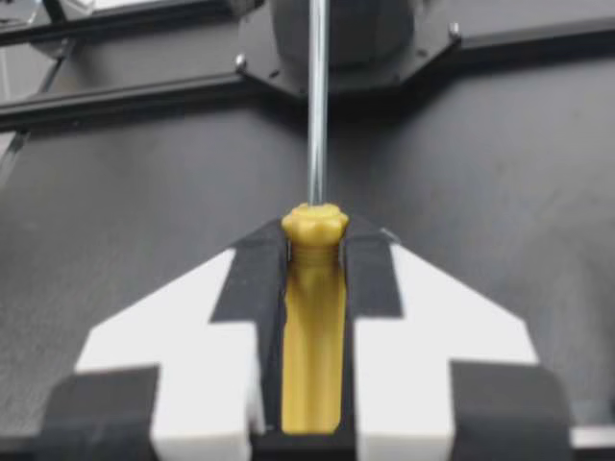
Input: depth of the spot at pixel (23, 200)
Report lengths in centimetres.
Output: 49.4 centimetres
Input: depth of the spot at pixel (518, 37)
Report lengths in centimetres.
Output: 53.3 centimetres
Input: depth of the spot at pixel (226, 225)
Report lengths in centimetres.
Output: 44.0 centimetres
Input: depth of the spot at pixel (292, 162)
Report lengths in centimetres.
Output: 47.8 centimetres
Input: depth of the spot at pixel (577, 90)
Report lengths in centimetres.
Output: 49.3 centimetres
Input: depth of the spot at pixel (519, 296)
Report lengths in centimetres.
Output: 36.6 centimetres
